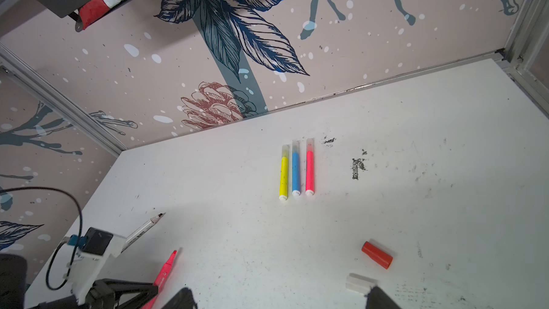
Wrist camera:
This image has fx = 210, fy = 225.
1. Is the red pen cap at pixel 384,259 farther from the right or left edge of the photo?
Left.
2. If this image were split down the middle into two tiles, which tile would lack the red pen cap at pixel 384,259, right or left?
Left.
